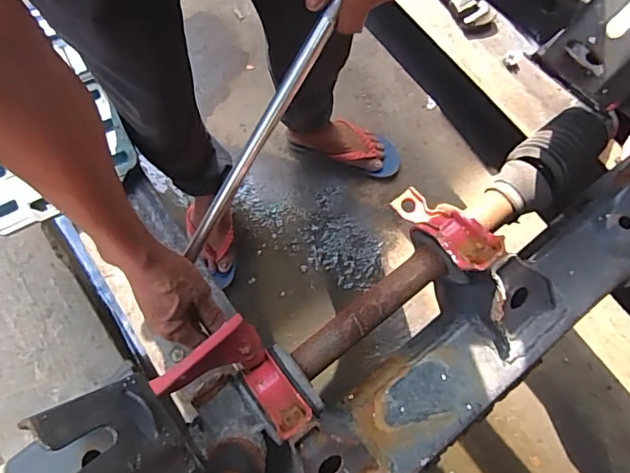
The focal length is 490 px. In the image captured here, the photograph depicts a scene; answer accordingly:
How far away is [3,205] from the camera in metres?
0.682

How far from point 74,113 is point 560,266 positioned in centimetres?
49.3

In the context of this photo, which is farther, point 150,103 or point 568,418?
point 568,418

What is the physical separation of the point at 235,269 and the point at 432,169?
50.7 cm

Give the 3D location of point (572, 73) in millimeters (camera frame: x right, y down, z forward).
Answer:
(212, -135, 414)

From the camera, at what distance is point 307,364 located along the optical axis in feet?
1.608

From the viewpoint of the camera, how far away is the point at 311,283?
1.083 m

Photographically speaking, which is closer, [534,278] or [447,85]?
[534,278]

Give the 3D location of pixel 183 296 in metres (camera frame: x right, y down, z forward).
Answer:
(-0.133, 0.060, 0.493)

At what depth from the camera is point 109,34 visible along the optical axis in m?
0.535

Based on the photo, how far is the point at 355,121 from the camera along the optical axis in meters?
1.129

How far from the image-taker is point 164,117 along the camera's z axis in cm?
69.2

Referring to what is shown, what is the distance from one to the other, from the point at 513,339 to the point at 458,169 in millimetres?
712

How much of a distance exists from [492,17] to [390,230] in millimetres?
478

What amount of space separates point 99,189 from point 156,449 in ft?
0.725

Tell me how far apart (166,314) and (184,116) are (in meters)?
0.385

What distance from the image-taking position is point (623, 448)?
3.301ft

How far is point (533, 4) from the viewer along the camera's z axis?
527mm

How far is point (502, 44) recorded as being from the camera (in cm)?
80.9

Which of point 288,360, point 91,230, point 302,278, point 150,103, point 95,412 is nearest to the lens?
point 95,412

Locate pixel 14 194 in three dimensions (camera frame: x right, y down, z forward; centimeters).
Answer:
(-43.3, -6.0, 68.3)

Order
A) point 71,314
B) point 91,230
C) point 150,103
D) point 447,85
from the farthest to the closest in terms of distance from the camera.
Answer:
point 71,314 > point 447,85 > point 150,103 > point 91,230

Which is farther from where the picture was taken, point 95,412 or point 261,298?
point 261,298
